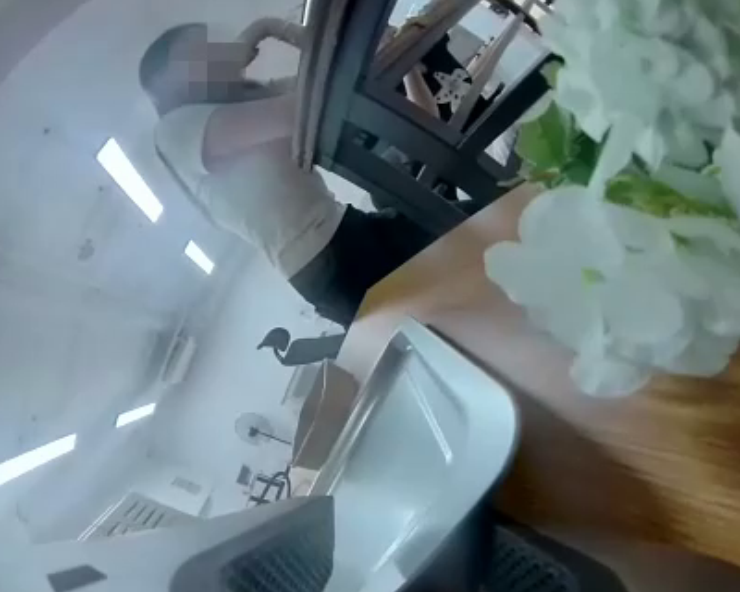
more distant of the surface at (248, 302) / the surface at (426, 195)	The surface at (248, 302).
the surface at (259, 385) z-depth	15.3 feet.
the surface at (544, 478) / the surface at (259, 385) distance	17.2 feet.
the surface at (426, 195) to the surface at (248, 302) dist	16.4 feet.
